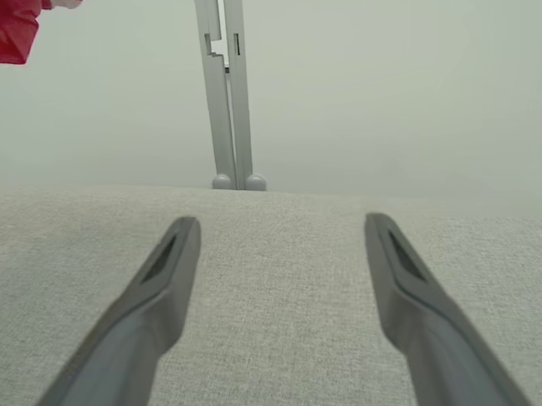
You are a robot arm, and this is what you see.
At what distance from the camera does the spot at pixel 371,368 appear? 24.5 centimetres
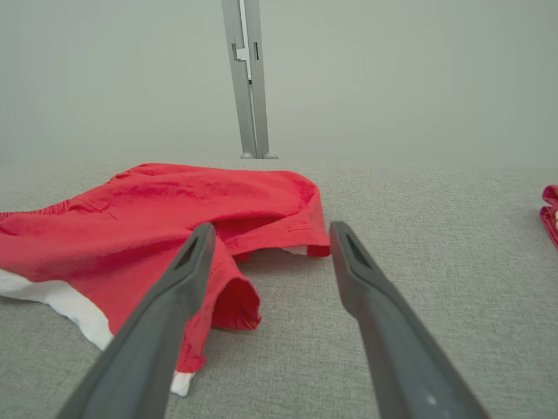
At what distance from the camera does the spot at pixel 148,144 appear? 81.6 centimetres
